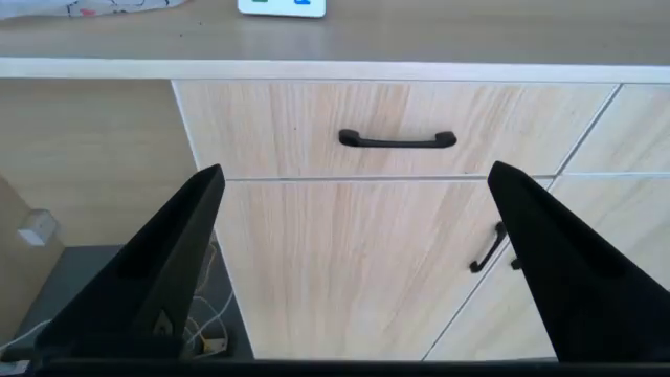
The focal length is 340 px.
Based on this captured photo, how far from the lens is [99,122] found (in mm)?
934

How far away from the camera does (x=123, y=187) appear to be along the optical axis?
3.699 ft

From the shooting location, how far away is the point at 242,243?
49.2cm

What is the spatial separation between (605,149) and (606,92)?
10.9cm

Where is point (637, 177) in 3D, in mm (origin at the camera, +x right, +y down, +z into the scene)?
(444, -19, 495)

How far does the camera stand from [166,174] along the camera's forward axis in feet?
3.621

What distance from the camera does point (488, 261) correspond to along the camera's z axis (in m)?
0.610

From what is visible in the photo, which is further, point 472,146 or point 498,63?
point 472,146

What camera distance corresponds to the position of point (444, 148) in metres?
0.379

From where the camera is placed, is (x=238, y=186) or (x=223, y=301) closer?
(x=238, y=186)

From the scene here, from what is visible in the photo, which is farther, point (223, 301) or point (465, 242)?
point (223, 301)

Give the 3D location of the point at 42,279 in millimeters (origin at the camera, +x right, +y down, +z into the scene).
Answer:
(-994, 302, 1162)

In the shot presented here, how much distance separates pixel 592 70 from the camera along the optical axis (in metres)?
0.333

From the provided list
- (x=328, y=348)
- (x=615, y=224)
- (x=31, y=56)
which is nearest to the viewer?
(x=31, y=56)

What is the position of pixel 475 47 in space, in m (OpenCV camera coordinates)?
(0.147, -0.147, 0.349)

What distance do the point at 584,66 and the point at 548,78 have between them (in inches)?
1.55

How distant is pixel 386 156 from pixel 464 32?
161 mm

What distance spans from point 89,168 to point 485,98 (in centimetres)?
115.5

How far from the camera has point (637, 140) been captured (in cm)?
42.6

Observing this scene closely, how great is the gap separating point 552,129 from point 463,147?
10.1 cm

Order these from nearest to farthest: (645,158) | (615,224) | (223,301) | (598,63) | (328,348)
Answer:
(598,63) < (645,158) < (615,224) < (328,348) < (223,301)

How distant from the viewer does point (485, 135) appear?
37.2 centimetres

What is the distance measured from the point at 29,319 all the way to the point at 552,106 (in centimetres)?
148.4
